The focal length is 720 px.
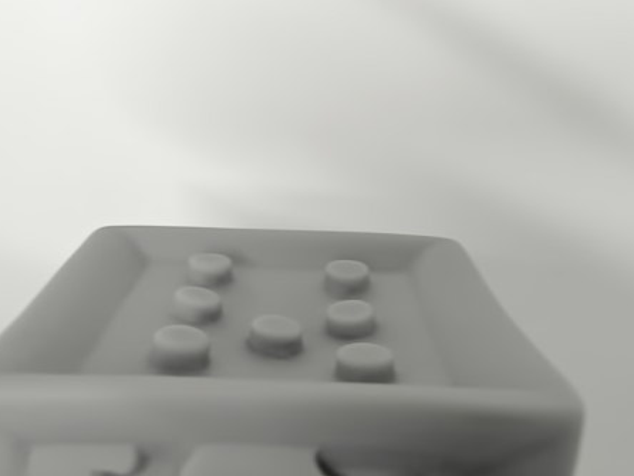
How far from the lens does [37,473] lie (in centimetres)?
6.8

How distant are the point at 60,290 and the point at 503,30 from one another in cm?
10.8

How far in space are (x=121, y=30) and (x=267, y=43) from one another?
30mm

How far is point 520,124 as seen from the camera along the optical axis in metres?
0.158

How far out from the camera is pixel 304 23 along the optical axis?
0.492ft

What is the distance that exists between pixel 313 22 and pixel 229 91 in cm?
2.2

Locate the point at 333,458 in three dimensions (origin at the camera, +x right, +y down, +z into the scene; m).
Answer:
(0.002, 0.021, 0.069)

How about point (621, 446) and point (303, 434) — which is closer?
point (303, 434)

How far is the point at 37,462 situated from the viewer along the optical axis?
0.223 feet

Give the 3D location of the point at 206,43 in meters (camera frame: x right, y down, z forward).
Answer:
(-0.023, -0.040, 0.150)

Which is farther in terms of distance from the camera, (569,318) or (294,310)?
(569,318)

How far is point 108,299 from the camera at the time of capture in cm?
8.8

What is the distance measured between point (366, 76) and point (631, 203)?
6.5 centimetres

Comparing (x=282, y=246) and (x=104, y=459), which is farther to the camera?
(x=282, y=246)

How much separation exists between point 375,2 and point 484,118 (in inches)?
1.32

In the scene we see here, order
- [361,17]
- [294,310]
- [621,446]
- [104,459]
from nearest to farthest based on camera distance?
[104,459] < [294,310] < [361,17] < [621,446]

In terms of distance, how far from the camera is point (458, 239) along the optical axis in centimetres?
16.3

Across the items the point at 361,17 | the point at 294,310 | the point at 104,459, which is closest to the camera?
the point at 104,459

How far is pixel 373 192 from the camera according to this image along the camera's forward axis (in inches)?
6.28

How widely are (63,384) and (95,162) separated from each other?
0.313ft

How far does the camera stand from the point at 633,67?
15.6cm

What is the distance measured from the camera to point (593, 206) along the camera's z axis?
0.535 ft

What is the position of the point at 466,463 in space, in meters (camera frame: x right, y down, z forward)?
(0.014, 0.022, 0.070)
